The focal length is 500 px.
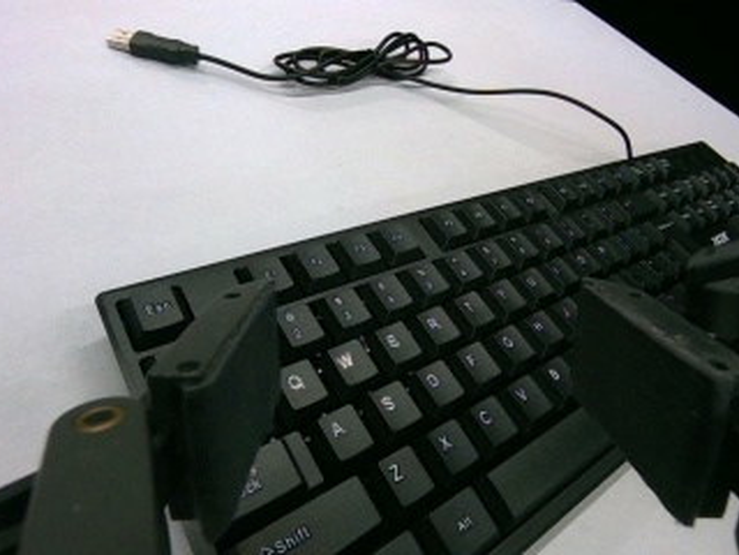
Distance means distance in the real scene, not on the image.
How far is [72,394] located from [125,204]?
0.084 m

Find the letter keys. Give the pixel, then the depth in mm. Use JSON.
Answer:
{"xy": [430, 382], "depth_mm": 165}

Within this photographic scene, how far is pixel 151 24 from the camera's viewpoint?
0.301 metres

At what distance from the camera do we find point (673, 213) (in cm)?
28.6

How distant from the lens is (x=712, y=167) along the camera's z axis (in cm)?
35.0

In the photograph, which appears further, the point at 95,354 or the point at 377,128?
the point at 377,128

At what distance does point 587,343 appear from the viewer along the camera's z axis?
93 mm

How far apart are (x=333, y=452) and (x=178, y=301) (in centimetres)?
6.9

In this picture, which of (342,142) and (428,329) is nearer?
(428,329)

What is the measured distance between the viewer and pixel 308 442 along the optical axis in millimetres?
146

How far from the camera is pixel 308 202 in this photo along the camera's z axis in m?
0.237

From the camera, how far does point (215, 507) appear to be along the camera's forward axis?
0.074m

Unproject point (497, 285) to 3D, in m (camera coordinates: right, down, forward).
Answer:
(0.052, 0.003, 0.202)

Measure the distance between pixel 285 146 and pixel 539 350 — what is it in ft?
0.527

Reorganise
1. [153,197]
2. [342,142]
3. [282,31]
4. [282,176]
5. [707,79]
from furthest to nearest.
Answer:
[707,79], [282,31], [342,142], [282,176], [153,197]

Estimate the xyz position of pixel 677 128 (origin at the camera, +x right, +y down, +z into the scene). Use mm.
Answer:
(275, -133, 434)

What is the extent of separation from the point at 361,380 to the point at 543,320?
0.084 metres

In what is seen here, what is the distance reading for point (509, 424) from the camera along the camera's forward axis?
164 millimetres
